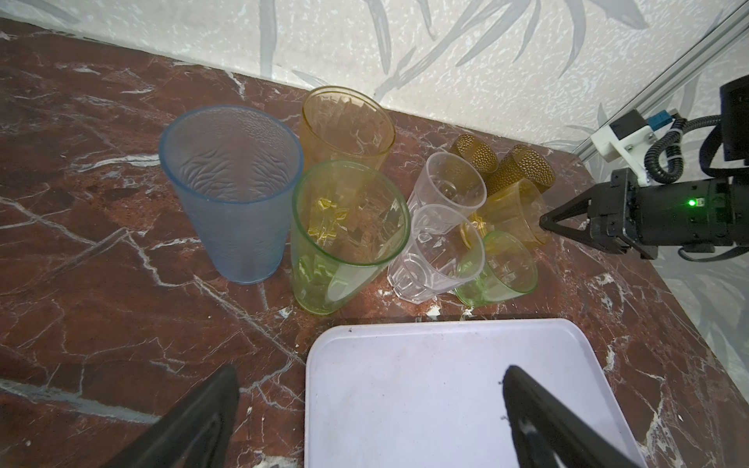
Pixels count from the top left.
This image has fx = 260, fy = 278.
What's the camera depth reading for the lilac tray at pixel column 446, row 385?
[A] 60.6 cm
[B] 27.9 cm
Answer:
B
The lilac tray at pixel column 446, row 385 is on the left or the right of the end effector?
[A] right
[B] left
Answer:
A
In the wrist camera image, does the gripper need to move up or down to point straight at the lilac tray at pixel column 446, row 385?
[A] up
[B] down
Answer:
B
